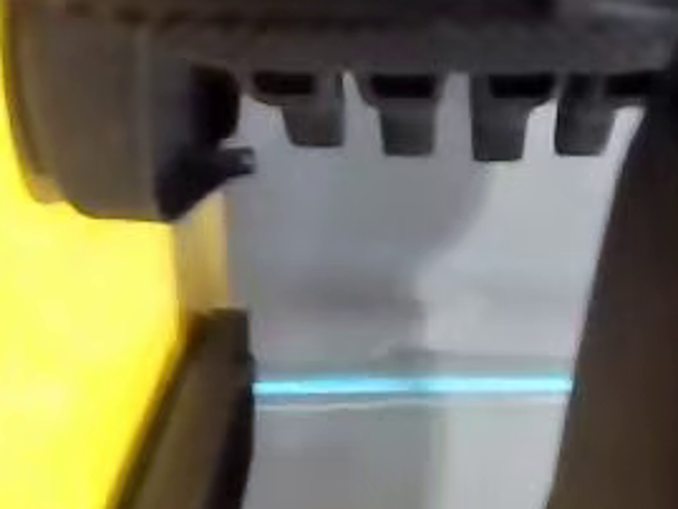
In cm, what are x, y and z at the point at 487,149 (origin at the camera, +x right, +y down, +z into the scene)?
(2.4, -1.7, 12.1)

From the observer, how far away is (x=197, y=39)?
7.3cm

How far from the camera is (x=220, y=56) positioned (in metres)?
0.076

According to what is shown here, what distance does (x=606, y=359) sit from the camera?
62mm

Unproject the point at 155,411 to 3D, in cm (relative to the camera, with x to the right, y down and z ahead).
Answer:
(-10.3, 9.0, 46.2)

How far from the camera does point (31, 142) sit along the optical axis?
0.878 feet

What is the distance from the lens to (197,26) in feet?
0.230

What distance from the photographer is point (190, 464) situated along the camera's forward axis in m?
0.426

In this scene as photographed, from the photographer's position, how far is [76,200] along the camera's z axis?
27.4 centimetres

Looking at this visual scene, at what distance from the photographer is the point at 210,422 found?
0.460 meters

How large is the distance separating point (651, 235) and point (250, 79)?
60 mm

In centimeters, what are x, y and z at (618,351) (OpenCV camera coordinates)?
(2.3, 0.8, 6.0)

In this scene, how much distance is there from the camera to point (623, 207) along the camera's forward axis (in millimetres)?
63

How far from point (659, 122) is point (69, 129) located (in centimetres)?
23.2
